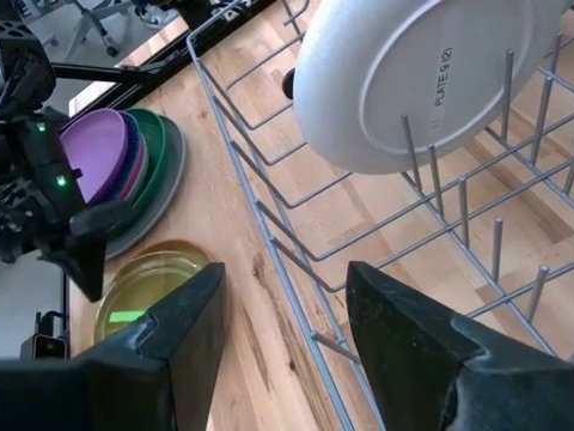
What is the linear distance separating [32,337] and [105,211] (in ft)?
0.720

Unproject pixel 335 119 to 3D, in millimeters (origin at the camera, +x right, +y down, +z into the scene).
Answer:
(30, -61, 249)

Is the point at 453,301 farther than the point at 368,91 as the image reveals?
Yes

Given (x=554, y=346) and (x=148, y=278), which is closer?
(x=554, y=346)

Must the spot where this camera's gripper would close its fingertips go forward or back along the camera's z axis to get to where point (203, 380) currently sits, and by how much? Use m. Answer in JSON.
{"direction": "back", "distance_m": 0.031}

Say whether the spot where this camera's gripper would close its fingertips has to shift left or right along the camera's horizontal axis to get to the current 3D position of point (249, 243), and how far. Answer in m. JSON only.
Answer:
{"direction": "left", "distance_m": 0.045}

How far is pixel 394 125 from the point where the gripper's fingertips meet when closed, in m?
0.192

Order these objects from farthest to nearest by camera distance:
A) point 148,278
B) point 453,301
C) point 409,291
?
point 148,278 → point 453,301 → point 409,291

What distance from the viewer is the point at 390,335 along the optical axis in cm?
8.2

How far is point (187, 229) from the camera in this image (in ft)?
1.617

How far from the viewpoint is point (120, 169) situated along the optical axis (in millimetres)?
513

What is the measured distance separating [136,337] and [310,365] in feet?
1.020

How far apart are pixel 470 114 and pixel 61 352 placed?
50.7cm

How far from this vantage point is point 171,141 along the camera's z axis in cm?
56.1

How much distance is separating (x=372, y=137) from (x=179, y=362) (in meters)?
0.233

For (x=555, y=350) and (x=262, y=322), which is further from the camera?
(x=262, y=322)

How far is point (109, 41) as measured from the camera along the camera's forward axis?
2.697m

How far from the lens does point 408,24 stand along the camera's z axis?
222 mm

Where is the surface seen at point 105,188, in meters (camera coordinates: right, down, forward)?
(-0.240, -0.036, 0.497)

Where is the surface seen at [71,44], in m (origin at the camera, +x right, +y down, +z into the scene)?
(-1.642, -1.298, 2.818)

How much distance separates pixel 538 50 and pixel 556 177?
0.121m

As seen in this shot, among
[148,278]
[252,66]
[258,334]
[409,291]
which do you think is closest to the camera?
[409,291]

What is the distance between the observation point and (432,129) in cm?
28.9

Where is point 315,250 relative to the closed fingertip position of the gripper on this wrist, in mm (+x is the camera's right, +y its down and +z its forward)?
(26, 17, 292)

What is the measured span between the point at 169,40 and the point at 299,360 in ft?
2.131

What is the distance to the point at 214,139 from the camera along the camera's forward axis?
1.826ft

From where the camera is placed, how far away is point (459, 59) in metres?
0.254
